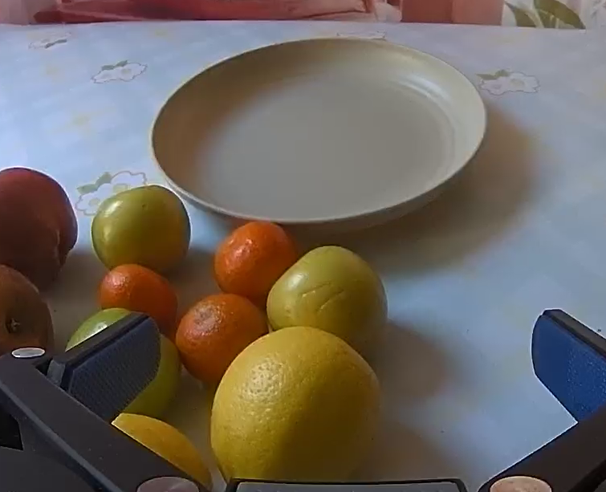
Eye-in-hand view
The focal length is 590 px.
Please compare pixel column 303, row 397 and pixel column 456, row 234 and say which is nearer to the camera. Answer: Pixel column 303, row 397.
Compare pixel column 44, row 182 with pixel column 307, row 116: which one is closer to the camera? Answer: Pixel column 44, row 182.
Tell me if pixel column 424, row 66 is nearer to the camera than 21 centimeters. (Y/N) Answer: N.
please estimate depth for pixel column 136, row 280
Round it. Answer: Approx. 25 centimeters.
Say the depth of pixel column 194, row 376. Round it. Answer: Approx. 24 centimeters.
